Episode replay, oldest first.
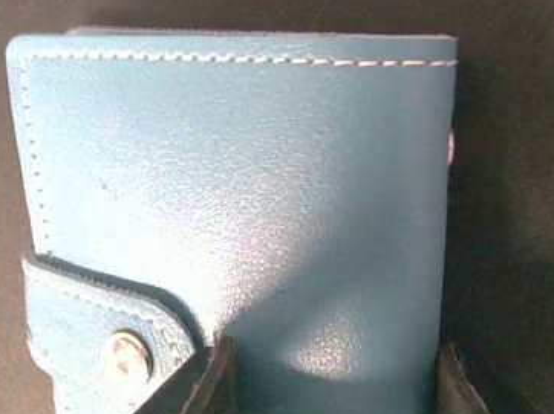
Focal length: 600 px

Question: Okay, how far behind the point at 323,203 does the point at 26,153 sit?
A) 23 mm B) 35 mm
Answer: A

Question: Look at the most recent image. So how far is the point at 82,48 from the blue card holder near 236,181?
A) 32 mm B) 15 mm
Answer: A

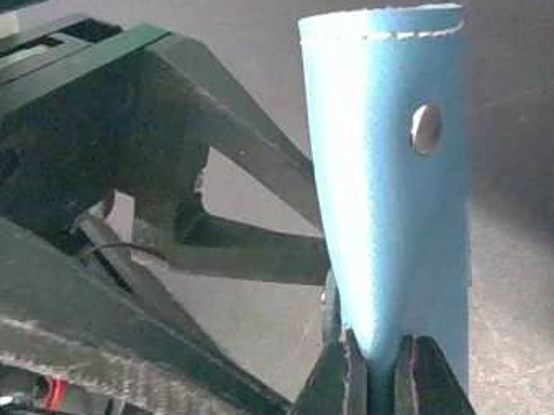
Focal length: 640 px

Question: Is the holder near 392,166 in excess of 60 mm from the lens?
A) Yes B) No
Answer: A

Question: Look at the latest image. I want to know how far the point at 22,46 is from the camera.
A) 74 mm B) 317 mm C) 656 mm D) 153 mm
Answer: D

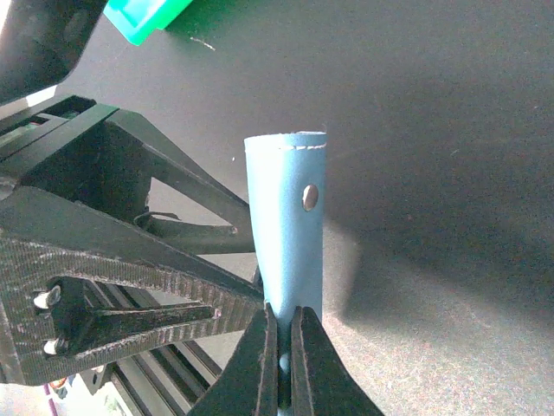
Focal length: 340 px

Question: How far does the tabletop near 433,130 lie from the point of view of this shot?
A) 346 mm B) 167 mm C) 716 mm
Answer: B

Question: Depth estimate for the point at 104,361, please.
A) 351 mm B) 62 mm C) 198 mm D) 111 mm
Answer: D

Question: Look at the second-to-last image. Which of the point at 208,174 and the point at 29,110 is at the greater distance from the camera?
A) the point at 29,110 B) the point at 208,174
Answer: B

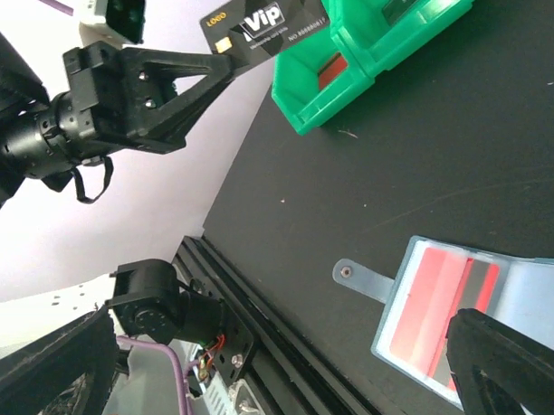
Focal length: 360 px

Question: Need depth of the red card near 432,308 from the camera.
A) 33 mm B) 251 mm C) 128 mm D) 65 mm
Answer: B

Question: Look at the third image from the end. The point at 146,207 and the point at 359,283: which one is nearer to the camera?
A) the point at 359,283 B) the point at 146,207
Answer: A

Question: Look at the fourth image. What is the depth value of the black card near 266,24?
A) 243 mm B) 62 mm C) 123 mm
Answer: A

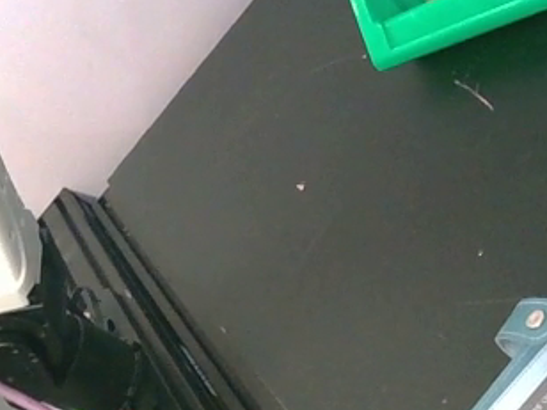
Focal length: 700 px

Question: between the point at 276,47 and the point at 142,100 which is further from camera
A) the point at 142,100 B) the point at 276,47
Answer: A

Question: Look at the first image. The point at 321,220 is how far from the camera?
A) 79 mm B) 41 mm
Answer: A

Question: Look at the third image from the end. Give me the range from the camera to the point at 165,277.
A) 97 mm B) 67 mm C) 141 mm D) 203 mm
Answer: A

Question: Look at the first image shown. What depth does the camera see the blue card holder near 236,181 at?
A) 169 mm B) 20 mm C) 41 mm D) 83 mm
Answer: D

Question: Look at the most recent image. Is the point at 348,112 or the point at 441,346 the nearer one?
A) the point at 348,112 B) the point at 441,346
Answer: B

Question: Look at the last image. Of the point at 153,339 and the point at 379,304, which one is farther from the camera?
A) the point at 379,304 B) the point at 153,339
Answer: B

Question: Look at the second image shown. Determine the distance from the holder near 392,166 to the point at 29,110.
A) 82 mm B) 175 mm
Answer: A

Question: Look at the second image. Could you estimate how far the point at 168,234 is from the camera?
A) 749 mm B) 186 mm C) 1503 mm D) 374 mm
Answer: B

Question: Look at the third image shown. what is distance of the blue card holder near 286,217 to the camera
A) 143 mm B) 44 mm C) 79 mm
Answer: C

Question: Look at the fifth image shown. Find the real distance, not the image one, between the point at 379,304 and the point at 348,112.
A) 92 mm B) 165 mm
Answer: B

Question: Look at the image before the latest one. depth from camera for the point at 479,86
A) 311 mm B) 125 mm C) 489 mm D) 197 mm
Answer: A

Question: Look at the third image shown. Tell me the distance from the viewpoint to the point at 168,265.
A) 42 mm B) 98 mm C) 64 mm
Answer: B

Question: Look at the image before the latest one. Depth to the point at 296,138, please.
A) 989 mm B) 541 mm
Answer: B

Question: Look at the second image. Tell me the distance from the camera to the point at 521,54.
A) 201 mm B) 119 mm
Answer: A

